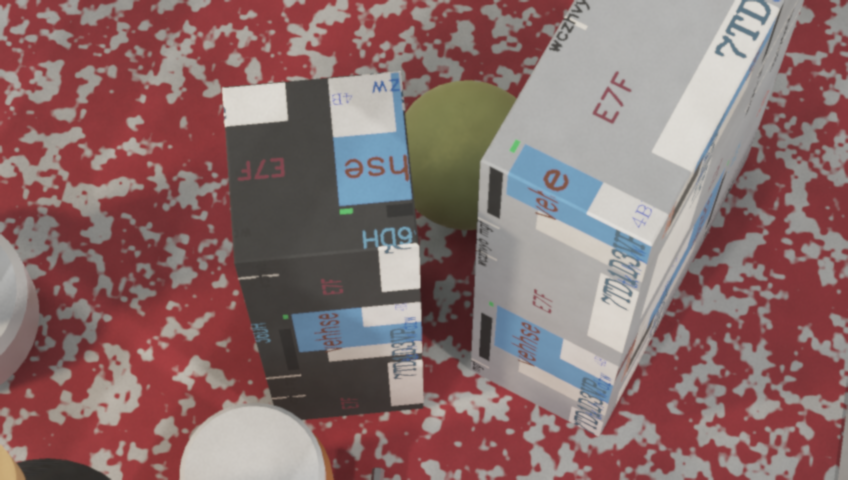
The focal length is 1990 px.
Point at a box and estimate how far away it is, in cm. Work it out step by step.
Position in the image: (327, 241)
Endpoints: (234, 256), (417, 239)
Size in pixels = √((417 − 234)² + (256 − 239)²) = 184 px
Actual size ≈ 6.4 cm
Distance = focal length × actual size ÷ size in pixels = 1990 × 6.4 ÷ 184 = 69.2 cm
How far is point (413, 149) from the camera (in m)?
0.866
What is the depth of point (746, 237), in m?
0.909
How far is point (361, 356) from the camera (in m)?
0.803
